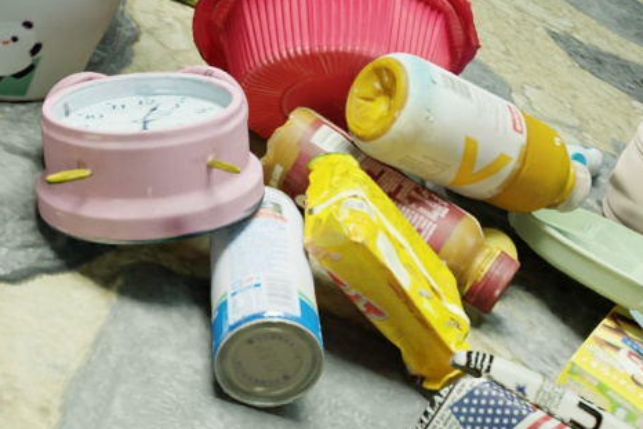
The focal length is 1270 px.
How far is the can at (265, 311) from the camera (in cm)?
66.2
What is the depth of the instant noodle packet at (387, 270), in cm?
71.8
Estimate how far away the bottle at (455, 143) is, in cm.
82.3
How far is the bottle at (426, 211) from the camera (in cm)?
81.1
